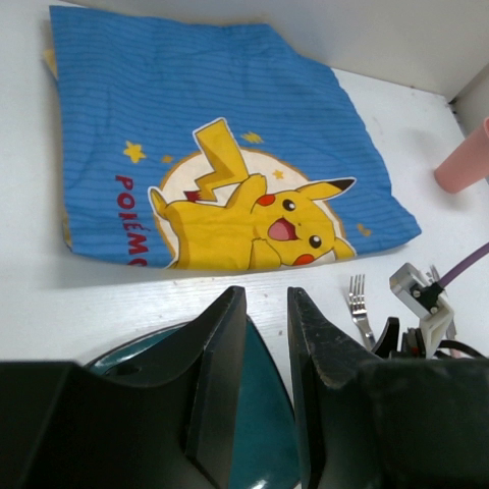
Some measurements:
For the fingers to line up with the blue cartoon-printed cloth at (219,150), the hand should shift 7.3 centimetres left.
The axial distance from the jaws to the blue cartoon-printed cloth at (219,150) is 35.4 centimetres.
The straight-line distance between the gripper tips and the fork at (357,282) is 40.3 centimetres.
